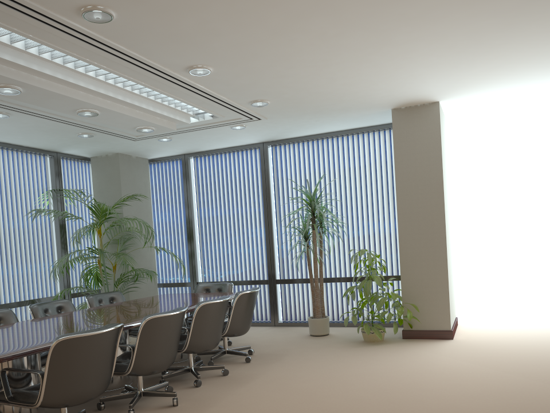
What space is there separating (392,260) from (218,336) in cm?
350

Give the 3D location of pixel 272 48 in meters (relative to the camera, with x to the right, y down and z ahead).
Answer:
(-0.02, -1.33, 4.48)

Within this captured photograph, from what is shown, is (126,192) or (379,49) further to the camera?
(126,192)

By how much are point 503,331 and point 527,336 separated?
0.43 metres

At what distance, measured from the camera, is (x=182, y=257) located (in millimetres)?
9083

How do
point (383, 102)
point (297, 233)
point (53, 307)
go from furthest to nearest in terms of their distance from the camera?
point (297, 233) > point (383, 102) > point (53, 307)

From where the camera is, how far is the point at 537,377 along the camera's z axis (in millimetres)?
4487

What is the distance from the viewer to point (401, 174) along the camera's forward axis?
6.71m

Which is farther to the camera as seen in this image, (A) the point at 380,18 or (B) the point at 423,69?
(B) the point at 423,69

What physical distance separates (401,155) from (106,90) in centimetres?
371

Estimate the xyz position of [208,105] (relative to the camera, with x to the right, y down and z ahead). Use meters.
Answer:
(-0.78, -1.17, 6.10)

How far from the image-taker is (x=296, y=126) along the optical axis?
7.46 metres

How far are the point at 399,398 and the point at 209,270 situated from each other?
5.26m

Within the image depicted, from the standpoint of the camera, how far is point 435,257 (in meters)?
6.49

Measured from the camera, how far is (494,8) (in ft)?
13.1

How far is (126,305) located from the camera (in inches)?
237

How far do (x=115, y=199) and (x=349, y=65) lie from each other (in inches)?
198

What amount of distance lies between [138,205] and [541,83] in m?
6.32

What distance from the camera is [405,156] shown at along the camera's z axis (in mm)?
6706

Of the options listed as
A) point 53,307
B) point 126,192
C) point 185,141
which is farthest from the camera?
point 126,192

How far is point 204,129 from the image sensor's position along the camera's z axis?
284 inches

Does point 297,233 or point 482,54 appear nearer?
point 482,54

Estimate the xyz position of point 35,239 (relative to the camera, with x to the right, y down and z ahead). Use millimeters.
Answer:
(-3643, 505, 7706)
